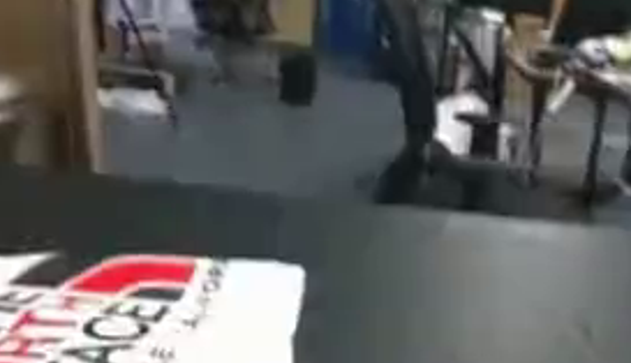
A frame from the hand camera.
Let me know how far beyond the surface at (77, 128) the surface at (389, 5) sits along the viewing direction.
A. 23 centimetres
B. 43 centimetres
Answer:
B
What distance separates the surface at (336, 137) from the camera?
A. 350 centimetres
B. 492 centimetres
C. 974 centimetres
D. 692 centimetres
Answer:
B
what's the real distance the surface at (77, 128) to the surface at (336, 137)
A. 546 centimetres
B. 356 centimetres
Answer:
B
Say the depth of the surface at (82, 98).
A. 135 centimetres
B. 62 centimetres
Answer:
A
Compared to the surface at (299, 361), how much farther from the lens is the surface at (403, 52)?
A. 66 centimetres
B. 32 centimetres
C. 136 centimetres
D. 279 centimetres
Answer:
C
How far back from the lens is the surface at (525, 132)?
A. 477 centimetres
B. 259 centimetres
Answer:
B
